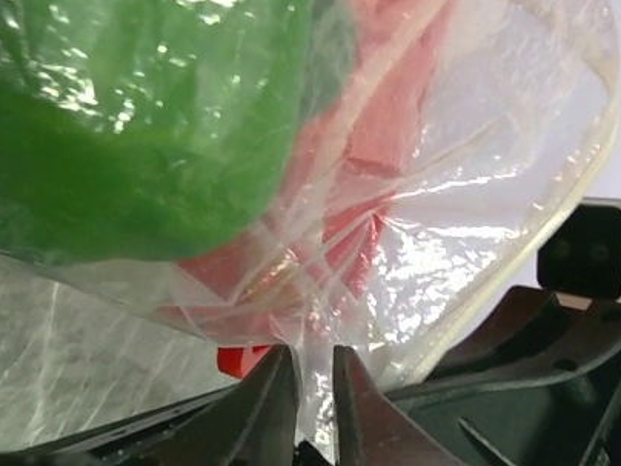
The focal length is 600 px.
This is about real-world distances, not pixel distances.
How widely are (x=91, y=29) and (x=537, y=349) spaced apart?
7.33 inches

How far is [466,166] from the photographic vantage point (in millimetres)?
159

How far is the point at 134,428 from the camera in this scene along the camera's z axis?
14.16 inches

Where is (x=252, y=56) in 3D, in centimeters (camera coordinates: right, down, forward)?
(-1.0, -3.0, 10.7)

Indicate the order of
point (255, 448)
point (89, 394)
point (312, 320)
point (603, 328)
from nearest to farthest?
point (255, 448) → point (312, 320) → point (603, 328) → point (89, 394)

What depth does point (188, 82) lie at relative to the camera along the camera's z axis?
0.328 feet

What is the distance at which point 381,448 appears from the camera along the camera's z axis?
0.081 m

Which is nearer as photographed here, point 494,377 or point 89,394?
point 494,377

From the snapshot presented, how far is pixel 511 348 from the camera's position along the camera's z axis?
213 mm

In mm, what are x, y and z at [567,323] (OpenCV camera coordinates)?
(100, 35, 227)

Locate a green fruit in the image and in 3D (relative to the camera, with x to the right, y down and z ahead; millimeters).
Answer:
[97, 83], at (-31, -21, 90)

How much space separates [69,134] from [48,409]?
231 millimetres

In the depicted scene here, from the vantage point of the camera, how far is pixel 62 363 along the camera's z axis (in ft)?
0.921

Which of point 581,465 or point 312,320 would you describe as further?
point 581,465

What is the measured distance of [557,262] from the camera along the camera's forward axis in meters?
0.262

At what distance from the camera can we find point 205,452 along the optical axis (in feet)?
0.258

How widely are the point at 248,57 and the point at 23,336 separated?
19.4 centimetres
